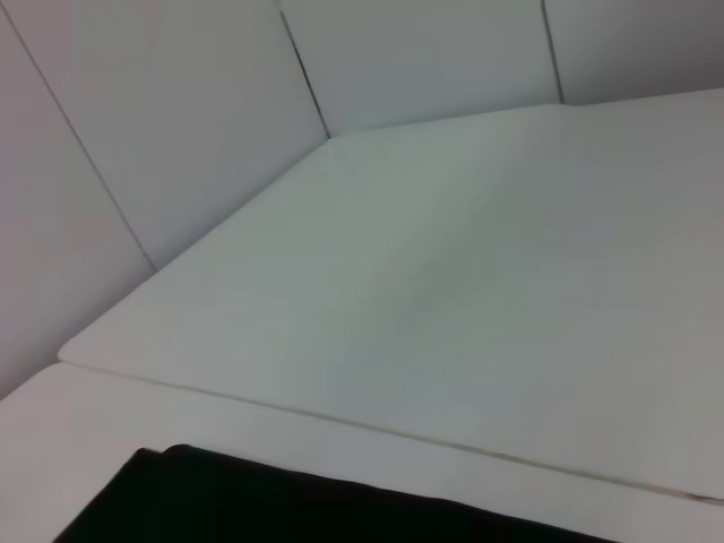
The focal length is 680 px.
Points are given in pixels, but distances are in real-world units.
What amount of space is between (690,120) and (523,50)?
243 millimetres

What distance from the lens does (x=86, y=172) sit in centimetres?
85.7

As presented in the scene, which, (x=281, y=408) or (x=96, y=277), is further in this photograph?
(x=96, y=277)

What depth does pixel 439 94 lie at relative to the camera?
0.995 metres

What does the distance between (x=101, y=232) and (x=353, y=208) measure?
324mm

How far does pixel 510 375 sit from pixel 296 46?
0.754m

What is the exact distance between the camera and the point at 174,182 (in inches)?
37.58

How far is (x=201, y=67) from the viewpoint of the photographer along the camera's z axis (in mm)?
965

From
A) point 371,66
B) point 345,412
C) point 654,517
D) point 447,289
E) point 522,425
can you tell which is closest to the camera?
point 654,517

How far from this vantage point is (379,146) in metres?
1.028

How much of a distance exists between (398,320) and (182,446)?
0.675 ft

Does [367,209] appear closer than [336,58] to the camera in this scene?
Yes

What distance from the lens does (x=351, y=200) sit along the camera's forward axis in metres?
0.884

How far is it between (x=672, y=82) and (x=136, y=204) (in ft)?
2.247

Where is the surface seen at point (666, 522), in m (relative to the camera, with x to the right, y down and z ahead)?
(0.151, 0.126, 0.352)

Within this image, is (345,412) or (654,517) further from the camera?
(345,412)

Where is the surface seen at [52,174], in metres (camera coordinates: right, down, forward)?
(-0.377, -0.118, 0.826)

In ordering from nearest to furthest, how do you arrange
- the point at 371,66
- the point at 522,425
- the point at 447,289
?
the point at 522,425 → the point at 447,289 → the point at 371,66

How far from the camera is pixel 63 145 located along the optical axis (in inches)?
32.79

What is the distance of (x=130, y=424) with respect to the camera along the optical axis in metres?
0.615

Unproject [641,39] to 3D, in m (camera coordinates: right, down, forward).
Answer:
(0.317, -0.272, 0.803)

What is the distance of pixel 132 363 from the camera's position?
72.2cm

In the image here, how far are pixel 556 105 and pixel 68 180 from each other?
625 millimetres
